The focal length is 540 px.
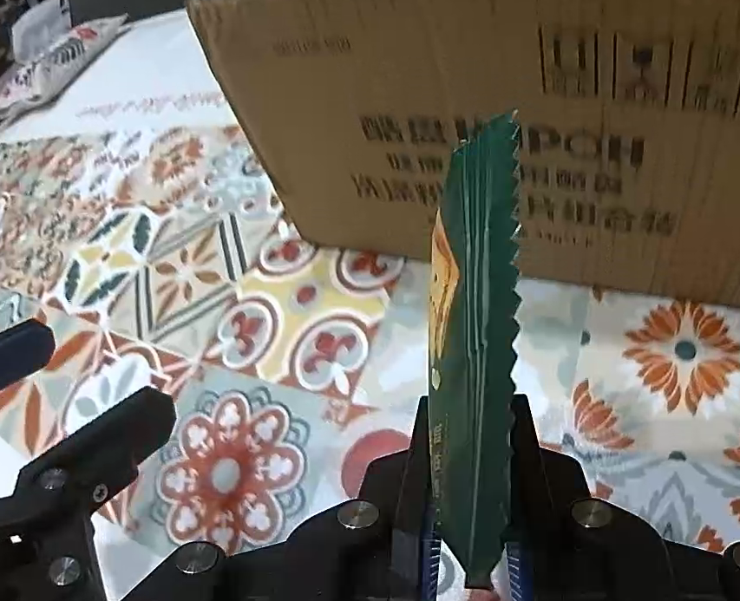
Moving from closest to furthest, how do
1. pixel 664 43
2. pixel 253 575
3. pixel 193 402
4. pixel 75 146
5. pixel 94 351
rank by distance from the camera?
pixel 253 575 → pixel 664 43 → pixel 193 402 → pixel 94 351 → pixel 75 146

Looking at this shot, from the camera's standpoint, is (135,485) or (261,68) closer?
(261,68)

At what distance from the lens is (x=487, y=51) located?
0.14m

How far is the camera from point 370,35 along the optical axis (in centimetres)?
15.5

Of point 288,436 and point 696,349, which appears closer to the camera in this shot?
point 696,349

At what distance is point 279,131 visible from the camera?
0.22 m

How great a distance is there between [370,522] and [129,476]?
0.265 feet

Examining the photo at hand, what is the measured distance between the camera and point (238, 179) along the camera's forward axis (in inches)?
13.99

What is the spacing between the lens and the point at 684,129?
0.13 meters

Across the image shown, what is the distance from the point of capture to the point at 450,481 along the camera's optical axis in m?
0.07

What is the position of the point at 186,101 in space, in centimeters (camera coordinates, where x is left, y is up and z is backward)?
(18.0, 18.2, -46.3)

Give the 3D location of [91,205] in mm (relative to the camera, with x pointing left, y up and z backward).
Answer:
(240, 75, -406)

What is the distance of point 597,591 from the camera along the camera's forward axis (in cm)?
6.1

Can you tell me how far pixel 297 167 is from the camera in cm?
23.4

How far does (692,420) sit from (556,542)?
14.6 centimetres

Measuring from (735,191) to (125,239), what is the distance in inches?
14.47

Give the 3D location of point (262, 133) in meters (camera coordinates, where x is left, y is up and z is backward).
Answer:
(0.048, 0.071, -0.221)

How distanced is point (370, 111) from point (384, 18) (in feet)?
0.14

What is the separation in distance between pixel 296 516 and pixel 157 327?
0.476 feet

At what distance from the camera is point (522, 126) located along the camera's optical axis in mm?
162

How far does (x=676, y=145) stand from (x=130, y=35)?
81.9 centimetres

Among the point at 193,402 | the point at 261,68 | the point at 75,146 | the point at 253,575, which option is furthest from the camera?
the point at 75,146
